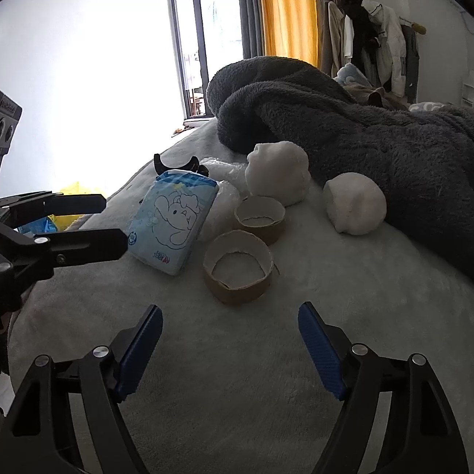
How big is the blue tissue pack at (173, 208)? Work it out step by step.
Actual size ≈ 7.6 cm
Opposite edges: (147, 264), (191, 171)
Size in the image = √((191 − 147)² + (264 − 171)²) = 103 px
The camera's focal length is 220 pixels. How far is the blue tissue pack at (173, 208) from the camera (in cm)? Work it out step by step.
Distance from the camera = focal length × actual size / size in the image = 220 × 7.6 / 103 = 16.2 cm
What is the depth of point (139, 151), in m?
1.55
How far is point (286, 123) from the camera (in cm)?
24.4
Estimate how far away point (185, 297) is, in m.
0.14
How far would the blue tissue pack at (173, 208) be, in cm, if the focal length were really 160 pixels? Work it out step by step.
Distance from the camera = focal length × actual size / size in the image = 160 × 7.6 / 103 = 11.8 cm
